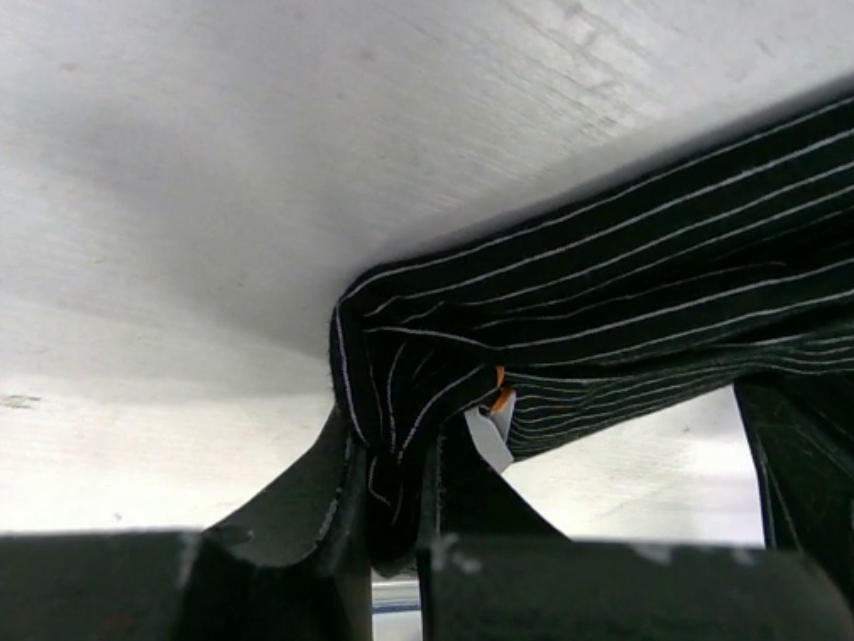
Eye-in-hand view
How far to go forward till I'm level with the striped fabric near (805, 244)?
The striped fabric near (805, 244) is 0.5 in ahead.
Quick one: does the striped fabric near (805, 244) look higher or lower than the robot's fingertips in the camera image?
The striped fabric near (805, 244) is higher in the camera image.
